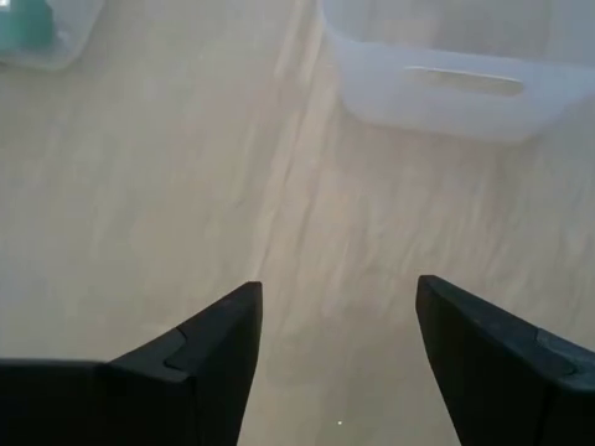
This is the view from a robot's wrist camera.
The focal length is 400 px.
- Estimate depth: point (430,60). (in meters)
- 0.176 m.
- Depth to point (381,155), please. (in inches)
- 9.8 in.
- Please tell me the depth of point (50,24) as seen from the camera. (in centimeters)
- 27.0 cm.
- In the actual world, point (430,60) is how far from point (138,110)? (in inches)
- 7.7 in.
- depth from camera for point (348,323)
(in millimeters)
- 225 mm.
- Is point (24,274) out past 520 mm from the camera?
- No.
